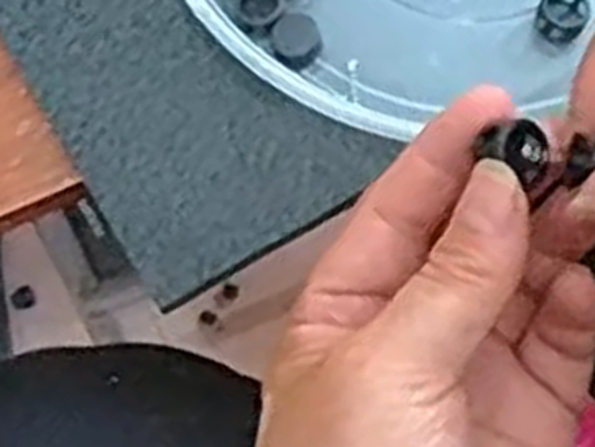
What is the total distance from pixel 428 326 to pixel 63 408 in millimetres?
279

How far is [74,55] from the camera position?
0.455m

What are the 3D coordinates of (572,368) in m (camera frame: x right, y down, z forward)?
(0.068, 0.036, 0.317)

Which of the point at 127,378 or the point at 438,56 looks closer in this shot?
the point at 438,56

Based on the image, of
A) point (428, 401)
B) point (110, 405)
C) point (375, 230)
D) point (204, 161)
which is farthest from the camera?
point (110, 405)

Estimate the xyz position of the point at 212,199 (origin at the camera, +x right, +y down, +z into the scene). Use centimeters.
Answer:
(-2.9, -0.8, 43.0)

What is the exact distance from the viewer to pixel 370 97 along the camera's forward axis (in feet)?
1.432

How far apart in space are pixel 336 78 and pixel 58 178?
0.339 feet

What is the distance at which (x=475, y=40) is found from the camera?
443mm

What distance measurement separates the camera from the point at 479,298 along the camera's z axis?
0.924 feet

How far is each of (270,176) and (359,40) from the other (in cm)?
5.9

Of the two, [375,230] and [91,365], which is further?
[91,365]

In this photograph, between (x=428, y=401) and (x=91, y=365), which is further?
(x=91, y=365)

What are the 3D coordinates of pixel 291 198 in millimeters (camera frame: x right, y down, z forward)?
(-2, -9, 429)

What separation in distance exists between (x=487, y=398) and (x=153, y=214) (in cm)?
15.6

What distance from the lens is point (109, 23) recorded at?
45.8 centimetres

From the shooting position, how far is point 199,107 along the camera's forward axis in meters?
0.442

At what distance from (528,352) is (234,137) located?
154 mm

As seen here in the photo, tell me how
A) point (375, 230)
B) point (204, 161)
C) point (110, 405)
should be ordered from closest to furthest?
point (375, 230) < point (204, 161) < point (110, 405)

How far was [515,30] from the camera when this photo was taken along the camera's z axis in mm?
443

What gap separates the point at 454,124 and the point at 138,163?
0.529 feet

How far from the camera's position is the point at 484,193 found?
288 millimetres

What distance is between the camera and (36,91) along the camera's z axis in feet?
1.490
